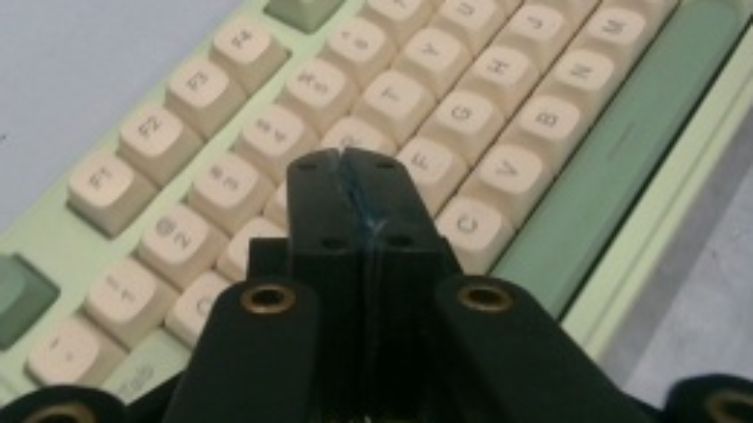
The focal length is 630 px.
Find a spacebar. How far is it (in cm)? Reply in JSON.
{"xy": [560, 241], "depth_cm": 14.5}
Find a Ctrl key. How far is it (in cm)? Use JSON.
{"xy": [7, 294], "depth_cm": 15.1}
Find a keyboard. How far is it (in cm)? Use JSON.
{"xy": [531, 42], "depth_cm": 17.3}
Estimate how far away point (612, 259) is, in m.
0.148
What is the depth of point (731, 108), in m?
0.164
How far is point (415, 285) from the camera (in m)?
0.084
